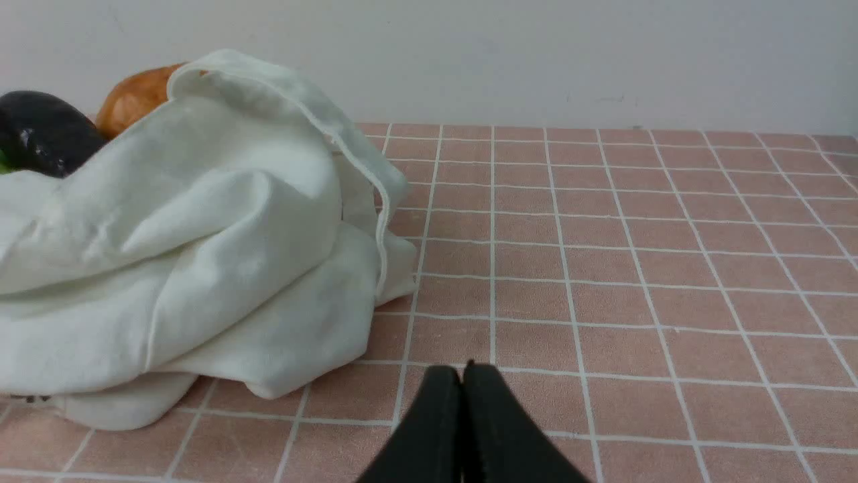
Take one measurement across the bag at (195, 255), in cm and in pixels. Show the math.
Actual span ~ 13.3 cm
Edges: (161, 98), (223, 377)
Span in pixels = sqrt((223 - 161)**2 + (377 - 98)**2) = 286 px
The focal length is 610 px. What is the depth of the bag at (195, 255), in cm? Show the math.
Depth = focal length * actual span / span in pixels = 610 * 13.3 / 286 = 28.4 cm
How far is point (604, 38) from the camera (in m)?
0.529
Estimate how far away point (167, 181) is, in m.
0.272
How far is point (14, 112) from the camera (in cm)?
32.2
